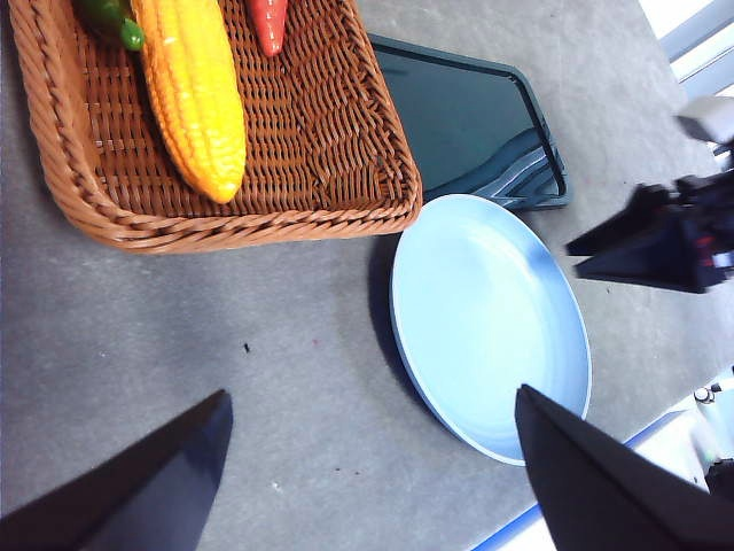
fingertip move to the brown wicker basket at column 287, row 171 (centimeters): left by 5.8, up by 1.7, forward by 23.4
fingertip move to the orange-yellow corn at column 196, row 96 (centimeters): left by 9.0, up by 6.3, forward by 17.0
approach-axis distance from fingertips to the plate at column 494, row 311 (centimeters): 27.7
side offset from the jaws to the plate at column 494, row 311 (centimeters): right by 9.4
